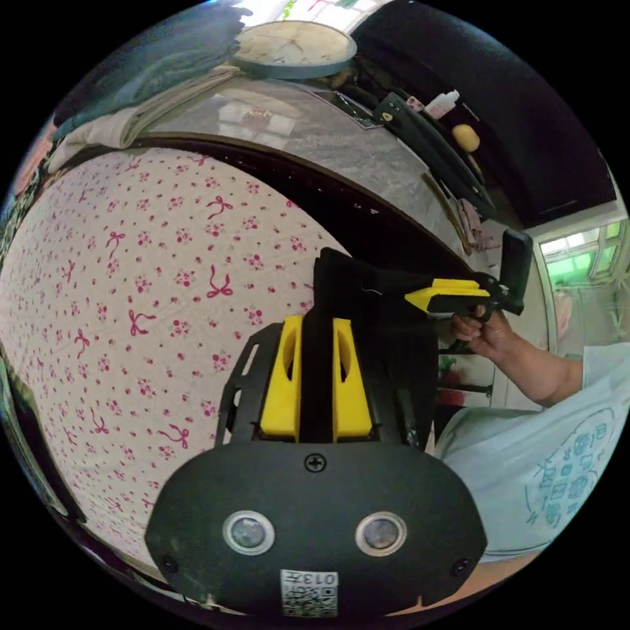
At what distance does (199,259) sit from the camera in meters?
0.172

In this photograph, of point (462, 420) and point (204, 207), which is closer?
point (204, 207)

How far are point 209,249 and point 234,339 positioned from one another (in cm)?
10.4

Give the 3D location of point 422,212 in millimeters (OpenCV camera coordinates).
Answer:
(214, -222, 308)

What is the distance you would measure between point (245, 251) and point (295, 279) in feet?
0.219

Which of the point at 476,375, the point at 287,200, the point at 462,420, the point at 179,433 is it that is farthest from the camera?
the point at 476,375

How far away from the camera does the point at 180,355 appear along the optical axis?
15.7cm

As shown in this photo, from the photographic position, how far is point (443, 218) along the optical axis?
0.352 meters

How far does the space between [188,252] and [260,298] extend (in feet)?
0.327

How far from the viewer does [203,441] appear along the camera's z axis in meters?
0.154

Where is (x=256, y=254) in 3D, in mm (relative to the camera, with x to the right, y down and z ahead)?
(-71, -77, 198)

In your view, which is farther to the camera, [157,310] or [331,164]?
[331,164]

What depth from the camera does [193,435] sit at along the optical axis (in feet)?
0.494

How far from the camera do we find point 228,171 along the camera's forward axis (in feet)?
0.616

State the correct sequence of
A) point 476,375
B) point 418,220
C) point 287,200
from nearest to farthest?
point 287,200 < point 418,220 < point 476,375

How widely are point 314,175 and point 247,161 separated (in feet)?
0.348

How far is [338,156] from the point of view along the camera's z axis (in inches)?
9.25

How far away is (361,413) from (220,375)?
16.0 centimetres

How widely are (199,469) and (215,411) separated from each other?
0.152 metres

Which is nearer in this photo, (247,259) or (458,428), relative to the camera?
(247,259)

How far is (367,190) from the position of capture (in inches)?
9.93

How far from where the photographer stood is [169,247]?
0.158 m

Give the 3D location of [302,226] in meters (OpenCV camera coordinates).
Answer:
(-0.021, -0.124, 0.224)
